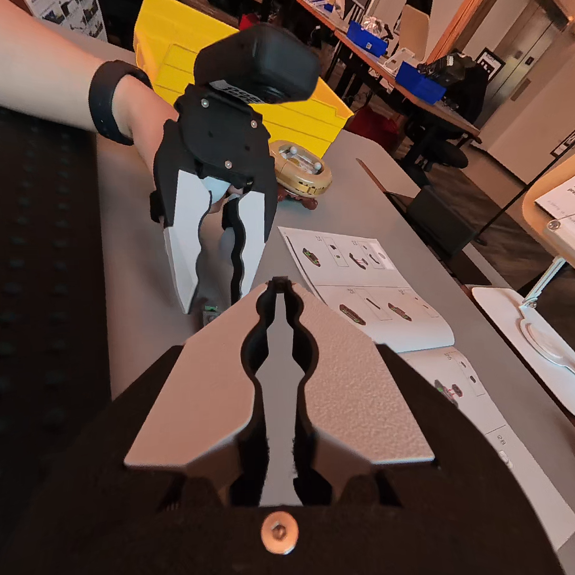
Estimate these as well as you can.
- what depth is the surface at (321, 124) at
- It's about 52.2 cm away.
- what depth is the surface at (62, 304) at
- It's about 19.7 cm away.
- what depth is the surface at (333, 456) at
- It's about 6.6 cm away.
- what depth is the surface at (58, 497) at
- It's about 5.5 cm away.
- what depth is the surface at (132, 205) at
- It's about 31.8 cm away.
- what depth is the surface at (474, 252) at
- It's about 66.1 cm away.
